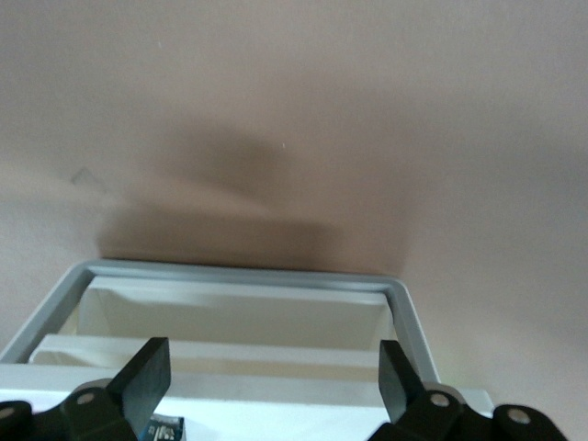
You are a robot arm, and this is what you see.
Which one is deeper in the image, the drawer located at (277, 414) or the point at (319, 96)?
The point at (319, 96)
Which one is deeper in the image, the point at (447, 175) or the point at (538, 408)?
The point at (538, 408)
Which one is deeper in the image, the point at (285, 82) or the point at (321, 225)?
The point at (321, 225)
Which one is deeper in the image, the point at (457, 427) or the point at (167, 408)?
The point at (167, 408)
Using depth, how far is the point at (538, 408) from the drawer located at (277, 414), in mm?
Around 409 mm
